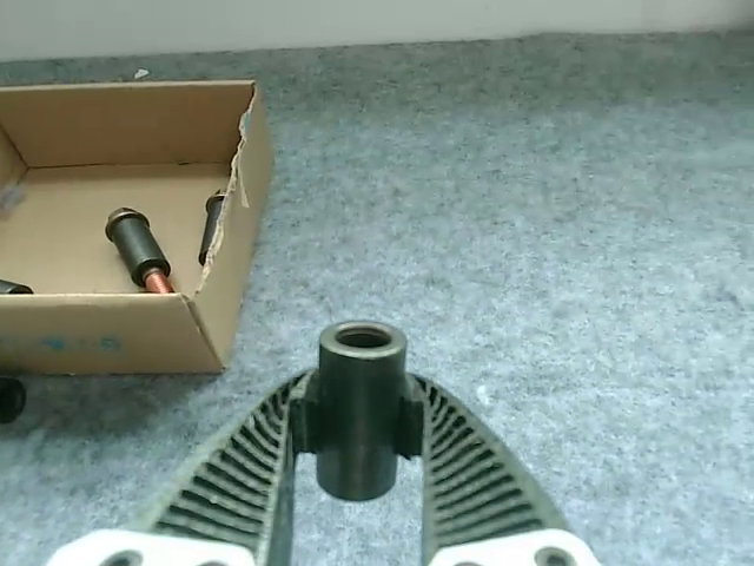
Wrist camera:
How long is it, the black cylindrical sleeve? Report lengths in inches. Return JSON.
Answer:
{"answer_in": 1.5}
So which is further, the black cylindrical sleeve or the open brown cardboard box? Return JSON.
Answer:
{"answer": "open brown cardboard box"}
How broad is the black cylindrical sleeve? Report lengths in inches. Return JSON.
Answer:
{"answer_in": 0.6}
